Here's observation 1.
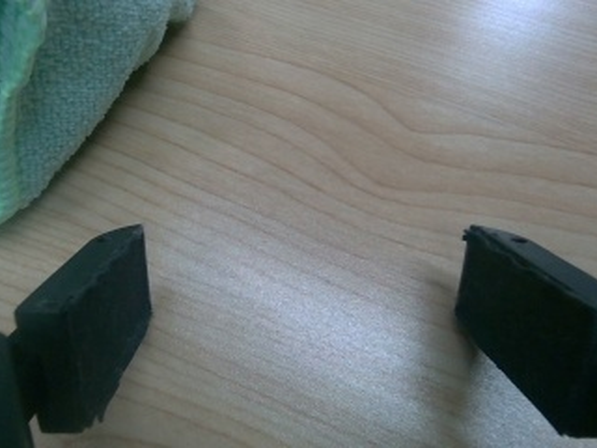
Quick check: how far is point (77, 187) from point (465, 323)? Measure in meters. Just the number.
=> 0.113
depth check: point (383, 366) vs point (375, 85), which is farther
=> point (375, 85)
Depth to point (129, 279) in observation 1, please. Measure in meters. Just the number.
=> 0.076
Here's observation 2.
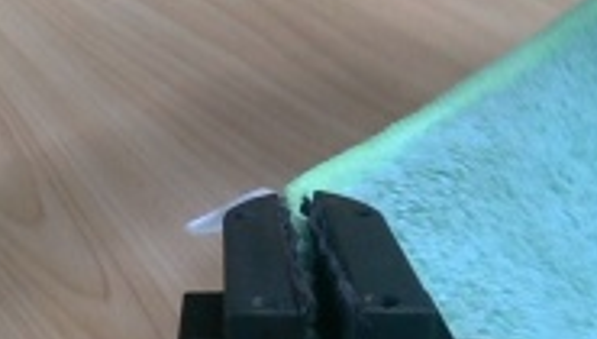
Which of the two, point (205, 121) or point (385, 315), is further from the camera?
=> point (205, 121)
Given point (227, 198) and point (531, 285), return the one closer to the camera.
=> point (531, 285)
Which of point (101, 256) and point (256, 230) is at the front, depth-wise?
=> point (256, 230)
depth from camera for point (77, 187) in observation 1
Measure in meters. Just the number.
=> 0.116
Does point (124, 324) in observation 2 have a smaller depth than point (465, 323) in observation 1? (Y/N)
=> N
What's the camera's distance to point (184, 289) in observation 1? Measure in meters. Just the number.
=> 0.103
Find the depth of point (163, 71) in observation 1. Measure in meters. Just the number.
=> 0.141
